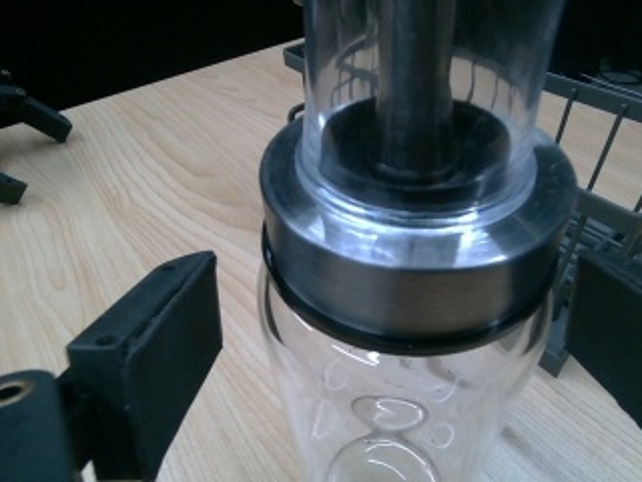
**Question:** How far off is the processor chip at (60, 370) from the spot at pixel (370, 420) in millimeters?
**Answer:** No processor chip in this image

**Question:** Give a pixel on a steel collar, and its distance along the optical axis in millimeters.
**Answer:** (418, 272), 56 millimetres

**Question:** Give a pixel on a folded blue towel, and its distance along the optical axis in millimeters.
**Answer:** Not in view

